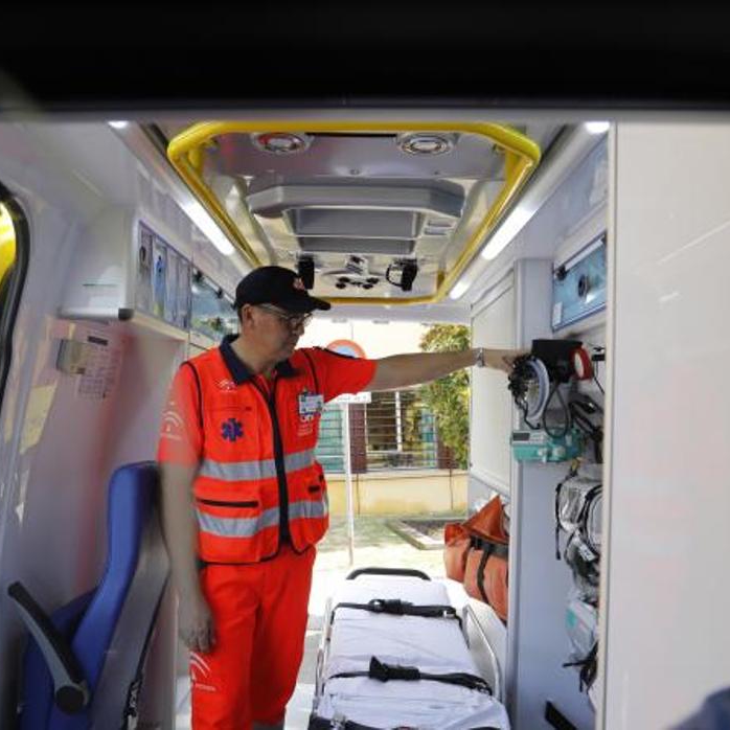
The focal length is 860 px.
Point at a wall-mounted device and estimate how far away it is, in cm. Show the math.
Location: (542, 408)
Endpoints: (552, 340), (553, 461)
Size in pixels = √((553 − 552)² + (461 − 340)²) = 121 px
Actual size ≈ 35.3 cm
Depth = focal length × actual size / size in pixels = 860 × 35.3 / 121 = 250.9 cm
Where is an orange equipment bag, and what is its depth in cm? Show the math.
Location: (481, 555)
Endpoints: (477, 510), (500, 619)
Size in pixels = √((500 − 477)² + (619 − 510)²) = 111 px
Actual size ≈ 43.4 cm
Depth = focal length × actual size / size in pixels = 860 × 43.4 / 111 = 336.3 cm
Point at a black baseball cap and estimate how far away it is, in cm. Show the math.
Location: (277, 290)
Endpoints: (237, 283), (331, 305)
Size in pixels = √((331 − 237)² + (305 − 283)²) = 97 px
Actual size ≈ 24.8 cm
Depth = focal length × actual size / size in pixels = 860 × 24.8 / 97 = 219.9 cm
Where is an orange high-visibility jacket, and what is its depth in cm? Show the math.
Location: (255, 448)
Endpoints: (236, 561), (292, 355)
Size in pixels = √((292 − 236)² + (561 − 355)²) = 213 px
Actual size ≈ 55.5 cm
Depth = focal length × actual size / size in pixels = 860 × 55.5 / 213 = 224.1 cm
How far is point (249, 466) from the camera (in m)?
2.20
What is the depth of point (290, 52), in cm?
76.1
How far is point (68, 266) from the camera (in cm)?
209.8
